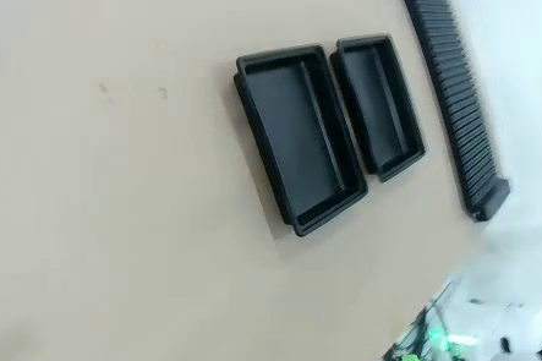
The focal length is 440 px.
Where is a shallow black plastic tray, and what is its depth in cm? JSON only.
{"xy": [297, 120], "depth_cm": 48.7}
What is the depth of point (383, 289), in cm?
59.6
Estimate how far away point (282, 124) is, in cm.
47.1
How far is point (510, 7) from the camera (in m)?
1.505
